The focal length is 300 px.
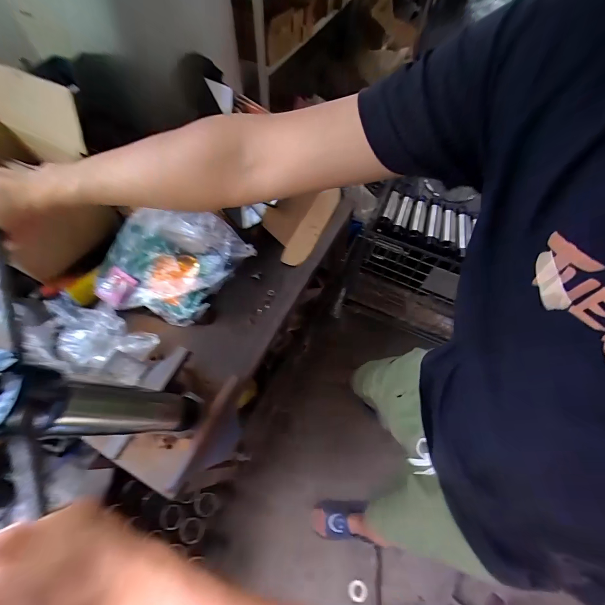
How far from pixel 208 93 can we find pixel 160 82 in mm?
147

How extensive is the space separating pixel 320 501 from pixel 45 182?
52.99 inches

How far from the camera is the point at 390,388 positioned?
2.147 ft

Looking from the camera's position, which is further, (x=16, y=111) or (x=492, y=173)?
(x=16, y=111)

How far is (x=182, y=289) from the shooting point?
76.5 cm

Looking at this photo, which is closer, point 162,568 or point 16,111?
point 162,568

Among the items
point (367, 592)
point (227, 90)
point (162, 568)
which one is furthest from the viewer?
point (367, 592)

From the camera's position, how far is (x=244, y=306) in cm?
83.7

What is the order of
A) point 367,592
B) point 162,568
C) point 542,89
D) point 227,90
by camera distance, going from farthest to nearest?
1. point 367,592
2. point 227,90
3. point 162,568
4. point 542,89

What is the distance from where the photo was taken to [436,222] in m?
1.360

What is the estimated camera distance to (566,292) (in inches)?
8.21

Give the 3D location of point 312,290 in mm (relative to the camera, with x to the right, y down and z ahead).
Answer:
(44, -55, 1409)

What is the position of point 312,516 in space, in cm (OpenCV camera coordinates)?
(3.7, 85.9, 119.9)

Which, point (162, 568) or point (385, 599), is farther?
point (385, 599)

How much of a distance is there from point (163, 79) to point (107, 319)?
72.3 cm

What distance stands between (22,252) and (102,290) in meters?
0.181

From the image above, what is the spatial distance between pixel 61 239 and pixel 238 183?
679 mm

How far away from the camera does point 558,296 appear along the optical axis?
21.4 cm

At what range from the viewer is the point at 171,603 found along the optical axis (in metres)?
0.187

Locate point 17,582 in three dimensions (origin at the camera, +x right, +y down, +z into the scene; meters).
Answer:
(-0.168, 0.165, 0.176)

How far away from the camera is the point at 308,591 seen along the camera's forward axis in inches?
42.32

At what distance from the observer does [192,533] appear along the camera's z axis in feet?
3.133

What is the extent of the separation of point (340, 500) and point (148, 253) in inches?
46.59
